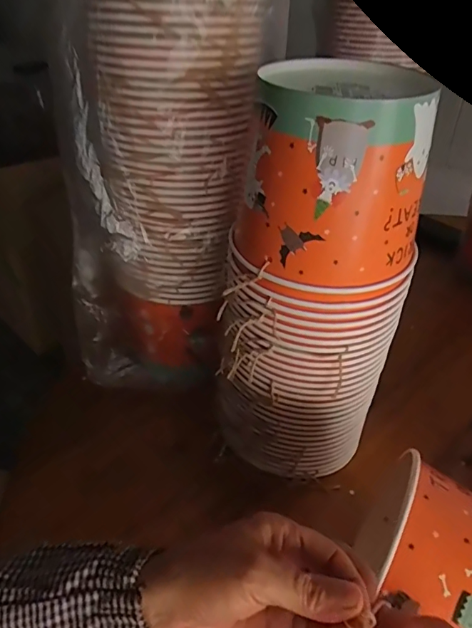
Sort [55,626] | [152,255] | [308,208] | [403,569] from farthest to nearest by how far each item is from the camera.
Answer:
[152,255] > [308,208] > [403,569] > [55,626]

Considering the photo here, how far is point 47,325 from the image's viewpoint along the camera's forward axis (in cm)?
169.4

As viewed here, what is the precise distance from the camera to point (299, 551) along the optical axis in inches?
10.54

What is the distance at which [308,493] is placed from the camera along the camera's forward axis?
49.6 centimetres

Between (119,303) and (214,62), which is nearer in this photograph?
(214,62)

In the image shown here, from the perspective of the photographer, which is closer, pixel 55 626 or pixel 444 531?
pixel 55 626

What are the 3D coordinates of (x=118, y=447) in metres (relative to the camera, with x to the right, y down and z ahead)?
(-0.123, 0.141, 0.500)

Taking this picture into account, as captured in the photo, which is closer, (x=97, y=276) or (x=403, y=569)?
(x=403, y=569)

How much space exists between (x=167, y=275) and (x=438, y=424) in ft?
1.201

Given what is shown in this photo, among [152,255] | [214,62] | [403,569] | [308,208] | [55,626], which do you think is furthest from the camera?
[152,255]

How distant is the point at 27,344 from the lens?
1.694 meters

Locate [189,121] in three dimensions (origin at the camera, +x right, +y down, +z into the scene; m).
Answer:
(-0.040, -0.166, 0.408)

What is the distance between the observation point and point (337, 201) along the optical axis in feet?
1.070

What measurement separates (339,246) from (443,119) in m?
1.170

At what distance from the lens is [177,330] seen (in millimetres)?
556

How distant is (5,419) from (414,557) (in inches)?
66.56

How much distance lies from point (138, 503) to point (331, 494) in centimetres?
19.9

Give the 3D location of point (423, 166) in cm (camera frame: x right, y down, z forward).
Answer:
(13.3, -10.5, 33.6)

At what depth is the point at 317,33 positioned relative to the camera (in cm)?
71.7

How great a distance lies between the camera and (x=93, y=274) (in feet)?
1.677

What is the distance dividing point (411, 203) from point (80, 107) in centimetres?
28.6

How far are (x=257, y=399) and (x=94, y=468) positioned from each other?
0.601ft

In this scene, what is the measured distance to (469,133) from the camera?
132.8 centimetres
